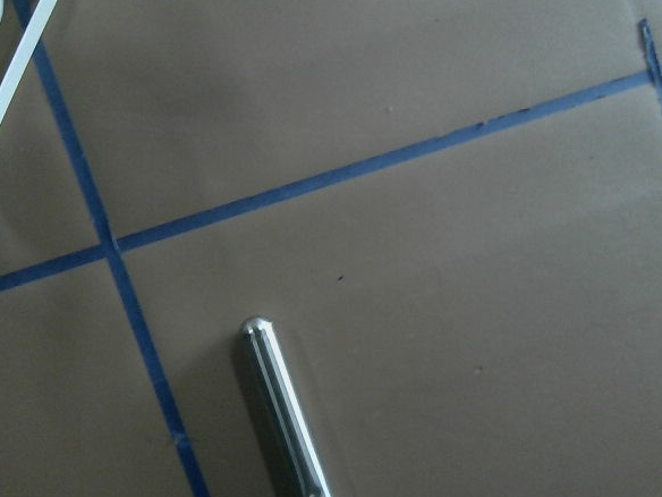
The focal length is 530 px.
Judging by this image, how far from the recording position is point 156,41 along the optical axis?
34.8 centimetres

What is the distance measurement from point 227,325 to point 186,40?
0.622ft

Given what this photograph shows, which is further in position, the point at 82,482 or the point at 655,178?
the point at 655,178

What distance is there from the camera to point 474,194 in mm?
364

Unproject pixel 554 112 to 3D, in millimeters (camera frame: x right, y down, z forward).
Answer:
(157, -95, 368)

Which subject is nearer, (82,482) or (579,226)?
(82,482)

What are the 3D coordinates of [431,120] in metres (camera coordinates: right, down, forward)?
(0.069, -0.088, 0.362)

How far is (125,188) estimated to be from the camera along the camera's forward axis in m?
0.35

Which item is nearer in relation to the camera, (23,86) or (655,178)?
(23,86)

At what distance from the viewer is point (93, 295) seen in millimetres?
345

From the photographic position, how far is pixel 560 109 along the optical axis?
0.37 meters

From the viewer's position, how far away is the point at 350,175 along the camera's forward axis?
1.175 feet

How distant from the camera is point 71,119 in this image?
0.34 m

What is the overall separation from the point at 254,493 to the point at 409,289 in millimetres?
171

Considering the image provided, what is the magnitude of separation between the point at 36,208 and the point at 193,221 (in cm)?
9.9

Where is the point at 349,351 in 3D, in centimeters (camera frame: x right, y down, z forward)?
(1.3, 7.0, 35.7)

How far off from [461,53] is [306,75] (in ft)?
0.36

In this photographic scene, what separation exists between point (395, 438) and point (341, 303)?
0.326 ft

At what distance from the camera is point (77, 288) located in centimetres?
34.4

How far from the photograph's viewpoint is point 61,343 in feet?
1.12

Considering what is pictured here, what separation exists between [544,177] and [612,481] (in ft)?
0.73
